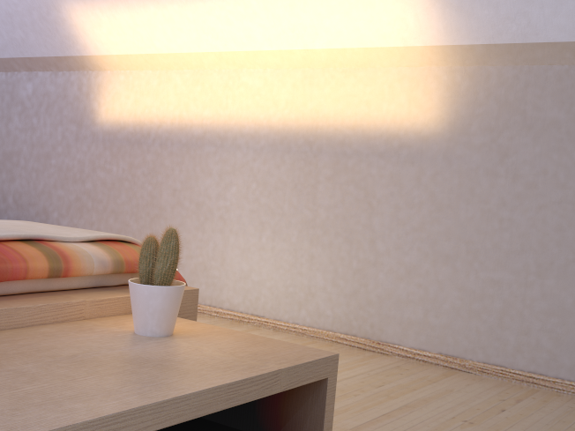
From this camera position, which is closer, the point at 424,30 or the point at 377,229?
the point at 424,30

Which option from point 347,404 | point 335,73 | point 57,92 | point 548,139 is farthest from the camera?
point 57,92

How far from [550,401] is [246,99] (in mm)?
1986

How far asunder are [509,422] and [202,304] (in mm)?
1899

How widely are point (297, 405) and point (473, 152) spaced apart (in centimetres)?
162

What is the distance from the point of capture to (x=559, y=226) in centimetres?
298

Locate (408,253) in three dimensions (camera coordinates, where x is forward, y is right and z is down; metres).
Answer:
(3.34, 0.52, 0.16)

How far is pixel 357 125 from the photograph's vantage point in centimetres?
349

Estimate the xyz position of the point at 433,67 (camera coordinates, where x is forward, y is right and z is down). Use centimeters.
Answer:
(329, 61, -62)

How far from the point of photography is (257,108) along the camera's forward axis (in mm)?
3805

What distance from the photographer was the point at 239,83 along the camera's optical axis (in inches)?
152

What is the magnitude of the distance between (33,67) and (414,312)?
9.21ft

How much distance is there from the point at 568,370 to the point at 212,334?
63.1 inches

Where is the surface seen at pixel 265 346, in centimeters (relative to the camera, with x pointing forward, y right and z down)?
(192, -5, 33)

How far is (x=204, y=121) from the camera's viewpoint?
3993 millimetres

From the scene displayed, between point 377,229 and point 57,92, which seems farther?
point 57,92

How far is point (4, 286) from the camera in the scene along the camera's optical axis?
6.57ft

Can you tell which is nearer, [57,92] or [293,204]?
[293,204]

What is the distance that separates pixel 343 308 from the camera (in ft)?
11.5

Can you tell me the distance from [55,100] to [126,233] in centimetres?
97

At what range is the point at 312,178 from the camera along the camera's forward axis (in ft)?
11.9

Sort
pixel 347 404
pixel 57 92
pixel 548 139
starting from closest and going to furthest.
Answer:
pixel 347 404 → pixel 548 139 → pixel 57 92

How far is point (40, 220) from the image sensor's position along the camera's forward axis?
186 inches
